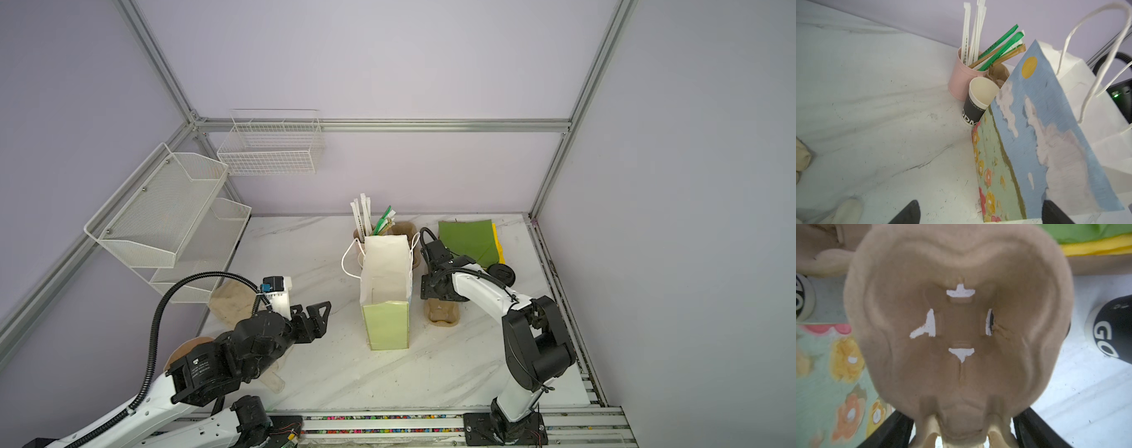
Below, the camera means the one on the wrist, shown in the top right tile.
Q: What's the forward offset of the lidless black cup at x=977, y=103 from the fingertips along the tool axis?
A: Approximately 26.1 cm
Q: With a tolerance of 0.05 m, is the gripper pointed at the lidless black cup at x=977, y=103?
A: Yes
